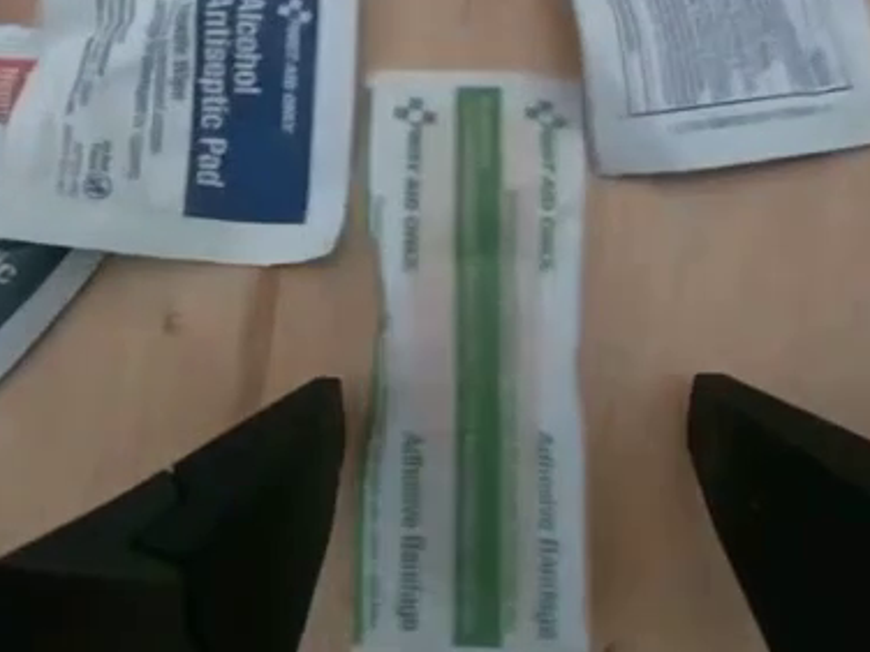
The move that takes the tool tip to the green-striped bandage strip located at x=473, y=366, in its own frame, is 0.2 in to the left, 0.2 in up and 0.1 in forward.
